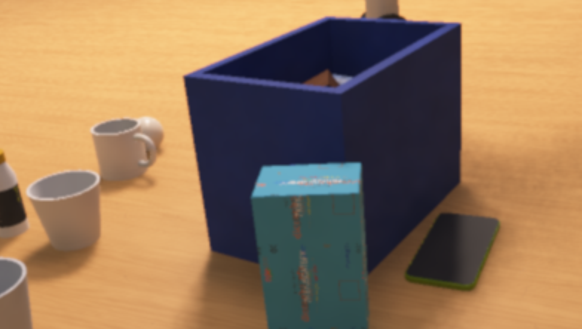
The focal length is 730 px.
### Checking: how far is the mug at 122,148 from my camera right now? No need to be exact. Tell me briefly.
Approximately 43 inches.

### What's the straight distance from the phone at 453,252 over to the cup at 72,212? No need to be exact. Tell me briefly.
18 inches or so.

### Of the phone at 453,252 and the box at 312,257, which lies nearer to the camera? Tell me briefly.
Closer: the box

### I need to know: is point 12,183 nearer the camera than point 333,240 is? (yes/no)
No.

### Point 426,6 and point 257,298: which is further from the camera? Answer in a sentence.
Point 426,6 is further away.

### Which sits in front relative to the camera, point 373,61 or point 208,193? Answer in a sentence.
Point 208,193 is closer.

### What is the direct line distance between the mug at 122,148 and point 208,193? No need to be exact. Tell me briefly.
Close to 12 inches.

